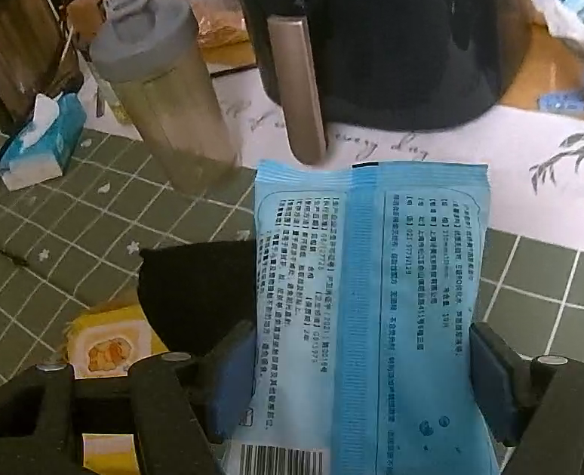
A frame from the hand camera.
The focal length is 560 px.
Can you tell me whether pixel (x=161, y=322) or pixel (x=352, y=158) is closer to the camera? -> pixel (x=161, y=322)
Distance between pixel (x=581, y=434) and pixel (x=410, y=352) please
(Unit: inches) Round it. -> 2
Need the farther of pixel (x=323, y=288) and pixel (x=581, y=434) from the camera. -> pixel (x=323, y=288)
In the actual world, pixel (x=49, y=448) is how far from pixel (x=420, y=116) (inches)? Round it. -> 18
